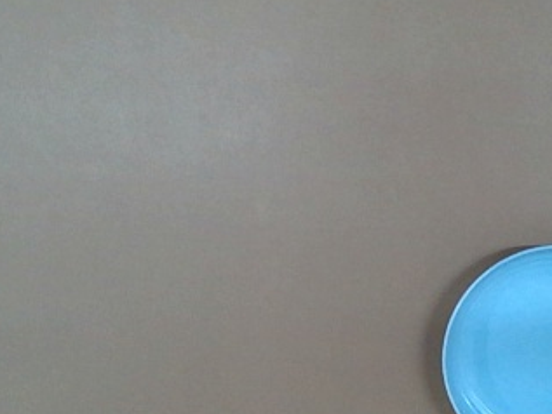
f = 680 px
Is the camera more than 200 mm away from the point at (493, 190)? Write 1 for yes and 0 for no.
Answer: 1
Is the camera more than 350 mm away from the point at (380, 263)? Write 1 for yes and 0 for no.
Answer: 1
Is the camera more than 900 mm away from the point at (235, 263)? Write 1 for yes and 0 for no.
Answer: 0
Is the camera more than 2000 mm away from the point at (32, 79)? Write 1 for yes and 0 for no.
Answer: 0
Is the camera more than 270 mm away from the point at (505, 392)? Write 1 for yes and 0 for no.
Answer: 1
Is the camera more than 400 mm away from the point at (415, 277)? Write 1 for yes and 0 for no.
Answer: 1
